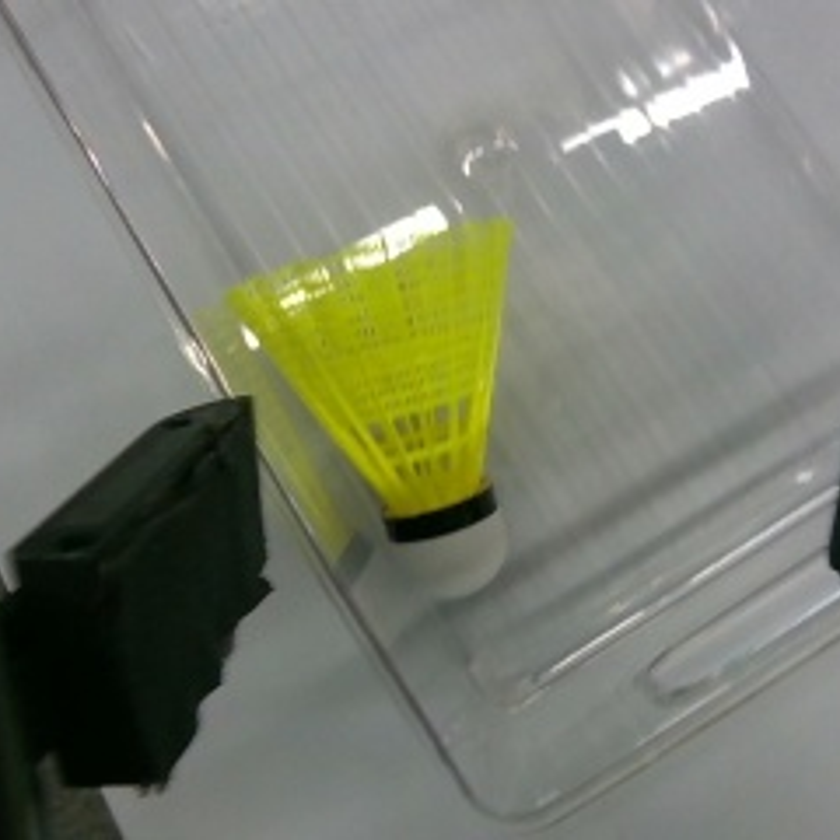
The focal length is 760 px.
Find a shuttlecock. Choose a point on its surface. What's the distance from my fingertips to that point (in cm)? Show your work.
Where the fingertips would meet: pixel (544, 470), depth ≈ 11.4 cm
Shuttlecock: pixel (369, 320), depth ≈ 18.7 cm
Ahead = object depth - fingertip depth = 18.7 - 11.4 = 7.3 cm
Right of the fingertips ≈ -3.7 cm
Down from the fingertips ≈ -3.2 cm
Total distance = √(ahead² + right² + down²) = √(7.3² + (-3.7)² + (-3.2)²) = 8.8 cm
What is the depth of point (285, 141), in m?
0.21
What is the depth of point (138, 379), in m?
0.20
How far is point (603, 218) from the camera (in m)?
0.20
